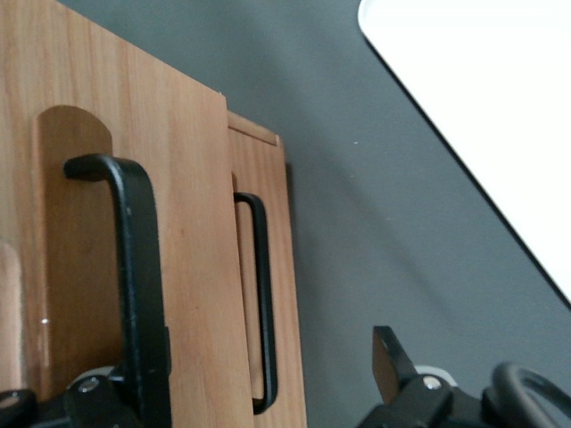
* **the handle near (x=138, y=267) depth (from camera):** 0.115 m
* **depth at the spot at (x=536, y=46):** 0.290 m
* **distance from camera to the spot at (x=244, y=22):** 0.421 m
* **Distance (the handle near (x=138, y=267), the spot at (x=399, y=301)):** 0.284 m
* **the spot at (x=440, y=396) depth value:** 0.089 m
